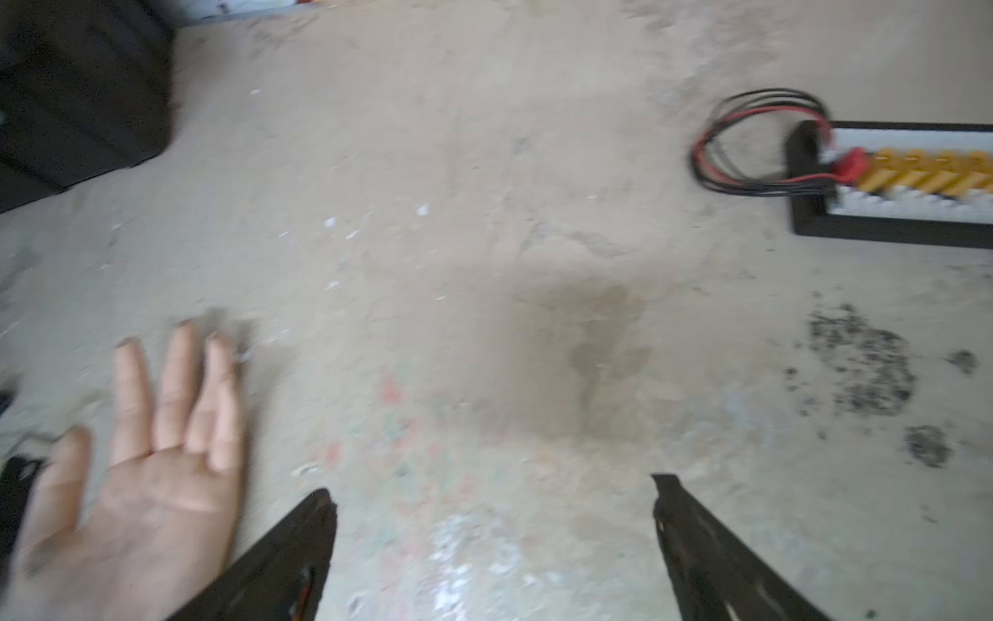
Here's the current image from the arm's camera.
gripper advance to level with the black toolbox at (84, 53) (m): 0.235
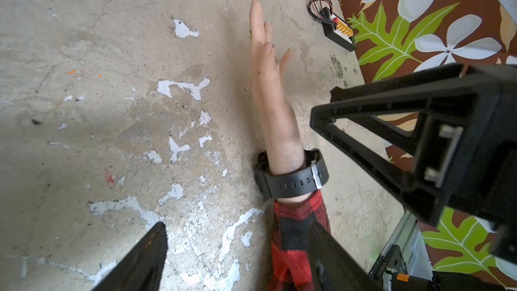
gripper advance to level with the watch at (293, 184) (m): 0.085
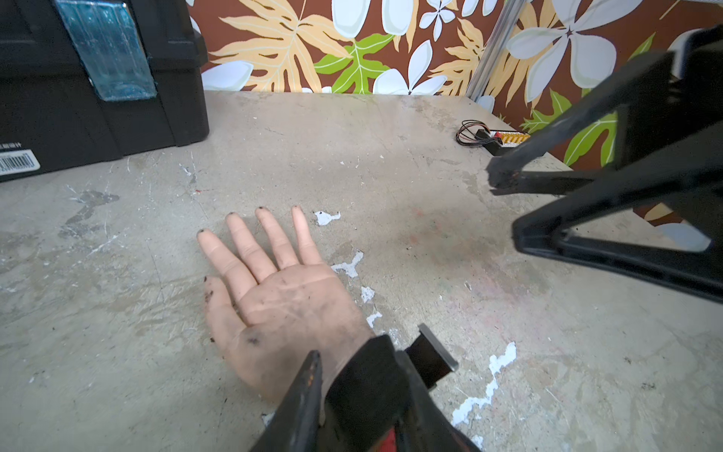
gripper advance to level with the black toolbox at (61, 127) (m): 0.188
